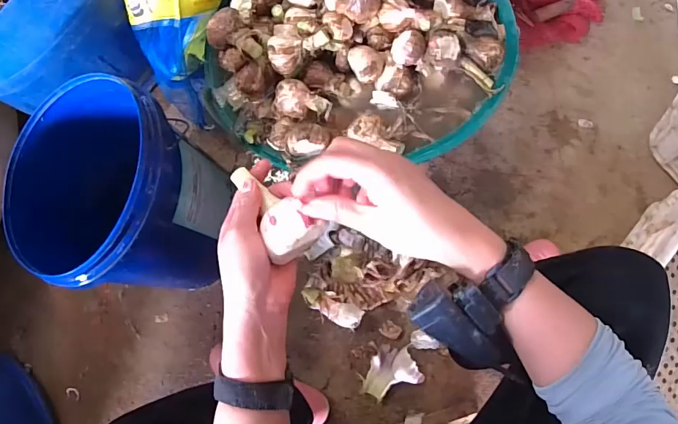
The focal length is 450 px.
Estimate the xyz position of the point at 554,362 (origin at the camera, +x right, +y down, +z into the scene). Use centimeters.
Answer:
(16.2, 10.8, 29.2)

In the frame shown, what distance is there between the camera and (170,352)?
0.84 meters

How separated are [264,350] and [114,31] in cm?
80.1

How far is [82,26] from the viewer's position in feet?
2.43

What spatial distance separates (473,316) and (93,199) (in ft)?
2.44

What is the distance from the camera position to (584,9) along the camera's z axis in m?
0.80

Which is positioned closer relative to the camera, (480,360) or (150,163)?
(480,360)

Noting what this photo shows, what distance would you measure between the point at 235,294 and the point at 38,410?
3.078ft

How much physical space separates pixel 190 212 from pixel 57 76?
1.602 feet

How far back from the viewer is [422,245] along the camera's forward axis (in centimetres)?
30.6

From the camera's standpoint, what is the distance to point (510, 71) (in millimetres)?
661

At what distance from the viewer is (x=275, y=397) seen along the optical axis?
1.093ft

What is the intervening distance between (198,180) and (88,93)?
262mm

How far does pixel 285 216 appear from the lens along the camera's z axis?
350 millimetres

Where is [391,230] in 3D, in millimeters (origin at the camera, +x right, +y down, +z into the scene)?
(36, 13, 311)

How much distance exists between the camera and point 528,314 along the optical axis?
0.956 feet

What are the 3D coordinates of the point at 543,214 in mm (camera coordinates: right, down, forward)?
(384, 2, 783)

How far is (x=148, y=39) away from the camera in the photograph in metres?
0.83

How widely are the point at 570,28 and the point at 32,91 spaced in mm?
1168
